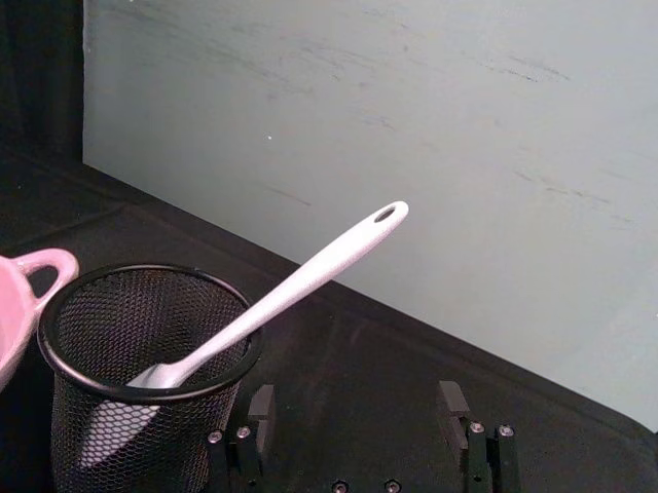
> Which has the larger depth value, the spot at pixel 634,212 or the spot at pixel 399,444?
The spot at pixel 634,212.
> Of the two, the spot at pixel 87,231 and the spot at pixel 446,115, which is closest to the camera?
The spot at pixel 87,231.
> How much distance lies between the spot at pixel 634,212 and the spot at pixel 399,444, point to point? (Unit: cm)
54.8 cm.
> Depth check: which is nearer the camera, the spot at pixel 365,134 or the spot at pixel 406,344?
The spot at pixel 406,344.
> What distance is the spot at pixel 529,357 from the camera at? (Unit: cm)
73.3 cm.
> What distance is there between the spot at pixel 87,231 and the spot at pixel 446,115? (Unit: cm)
52.0 cm.
